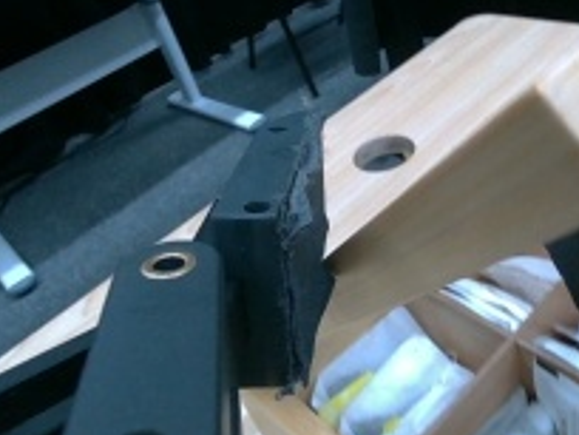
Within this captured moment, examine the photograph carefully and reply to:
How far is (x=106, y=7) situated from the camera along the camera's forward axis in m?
2.070

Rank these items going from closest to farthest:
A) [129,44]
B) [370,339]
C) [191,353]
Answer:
[191,353] → [370,339] → [129,44]

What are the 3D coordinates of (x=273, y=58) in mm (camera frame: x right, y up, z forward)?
(-53, 603, 2350)

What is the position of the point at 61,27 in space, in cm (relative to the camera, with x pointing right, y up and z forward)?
(-69.6, 59.3, 201.9)

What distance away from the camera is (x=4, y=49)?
1955mm

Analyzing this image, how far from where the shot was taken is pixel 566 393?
0.206 meters

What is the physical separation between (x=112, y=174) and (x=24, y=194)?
0.288m

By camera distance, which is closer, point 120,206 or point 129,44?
point 120,206

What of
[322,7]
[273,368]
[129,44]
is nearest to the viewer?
[273,368]

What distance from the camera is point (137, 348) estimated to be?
65mm

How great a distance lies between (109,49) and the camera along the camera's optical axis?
200.3cm

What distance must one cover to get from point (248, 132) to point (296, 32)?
0.710 m

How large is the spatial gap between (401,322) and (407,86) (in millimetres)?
329

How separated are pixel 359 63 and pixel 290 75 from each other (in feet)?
1.614

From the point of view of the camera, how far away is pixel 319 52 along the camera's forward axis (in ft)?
7.395

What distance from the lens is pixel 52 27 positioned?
200.5 cm

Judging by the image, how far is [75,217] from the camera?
1.879 meters

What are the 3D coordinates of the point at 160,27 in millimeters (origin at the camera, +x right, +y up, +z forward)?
(-404, 610, 2033)

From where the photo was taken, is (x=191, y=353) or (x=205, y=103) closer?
(x=191, y=353)

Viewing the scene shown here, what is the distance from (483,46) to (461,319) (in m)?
0.403

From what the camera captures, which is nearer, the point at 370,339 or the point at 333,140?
the point at 370,339

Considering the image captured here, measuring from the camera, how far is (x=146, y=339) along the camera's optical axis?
0.215 feet

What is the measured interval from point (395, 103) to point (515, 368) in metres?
0.349
